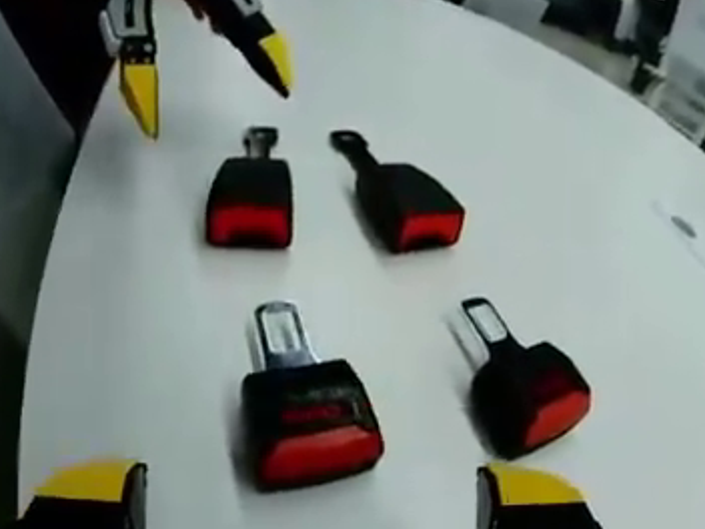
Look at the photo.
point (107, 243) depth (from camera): 23.4 cm
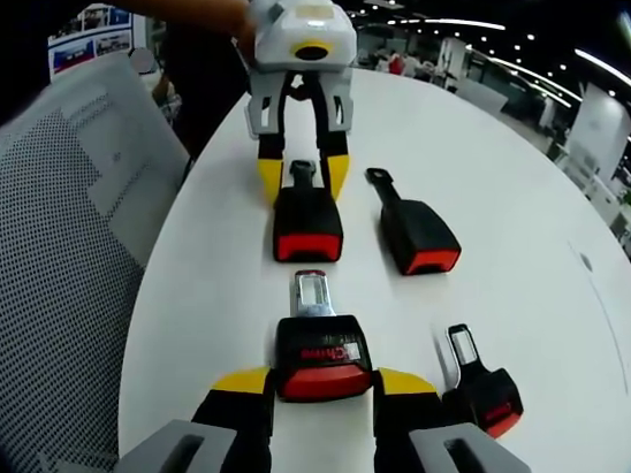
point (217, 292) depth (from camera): 16.5 cm
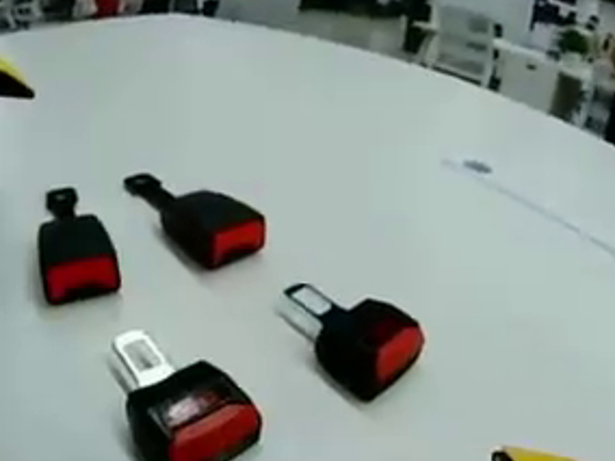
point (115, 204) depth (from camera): 36.8 cm
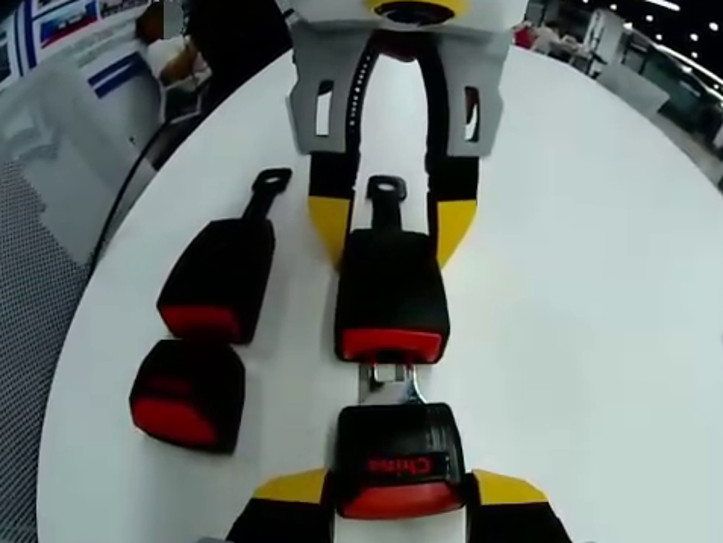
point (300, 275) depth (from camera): 19.4 cm
